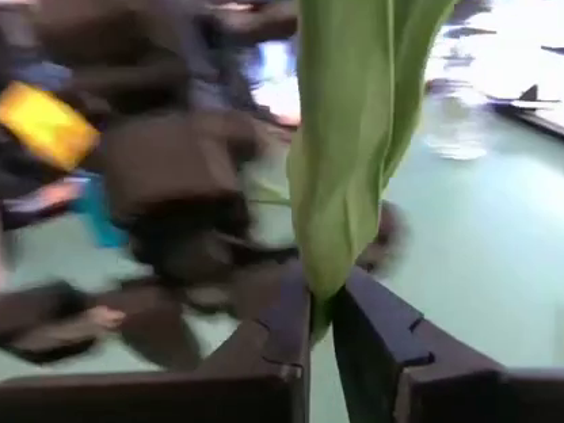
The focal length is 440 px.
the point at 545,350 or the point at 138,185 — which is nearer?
the point at 138,185

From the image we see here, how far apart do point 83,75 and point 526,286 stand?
1.192 feet

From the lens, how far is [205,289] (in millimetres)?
195

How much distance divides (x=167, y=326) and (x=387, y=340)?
125mm

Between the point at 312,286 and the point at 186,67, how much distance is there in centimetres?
14.0

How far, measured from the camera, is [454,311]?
0.365 meters

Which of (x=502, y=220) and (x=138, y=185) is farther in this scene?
(x=502, y=220)

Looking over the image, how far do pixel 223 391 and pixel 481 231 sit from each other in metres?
0.452

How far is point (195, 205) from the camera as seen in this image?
0.172m

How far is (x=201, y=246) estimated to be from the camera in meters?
0.186

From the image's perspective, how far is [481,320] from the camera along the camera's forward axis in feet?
1.146

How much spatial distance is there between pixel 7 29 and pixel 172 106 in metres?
2.233

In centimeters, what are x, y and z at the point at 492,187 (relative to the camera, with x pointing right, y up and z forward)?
(23.8, 2.7, 49.1)

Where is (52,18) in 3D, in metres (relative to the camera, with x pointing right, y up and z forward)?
(-0.088, 0.074, 0.169)

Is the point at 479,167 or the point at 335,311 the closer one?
the point at 335,311

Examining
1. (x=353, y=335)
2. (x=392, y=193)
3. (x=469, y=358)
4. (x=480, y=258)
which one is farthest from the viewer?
(x=392, y=193)

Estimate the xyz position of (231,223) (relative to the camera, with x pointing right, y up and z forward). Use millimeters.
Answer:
(-22, -5, 191)

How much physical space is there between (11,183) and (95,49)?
1.808ft

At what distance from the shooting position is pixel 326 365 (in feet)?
1.150

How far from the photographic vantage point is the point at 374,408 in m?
0.072

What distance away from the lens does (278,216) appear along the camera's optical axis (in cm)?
54.3

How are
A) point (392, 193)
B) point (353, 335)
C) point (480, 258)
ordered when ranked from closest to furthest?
point (353, 335) → point (480, 258) → point (392, 193)

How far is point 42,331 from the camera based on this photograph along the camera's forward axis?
0.171m
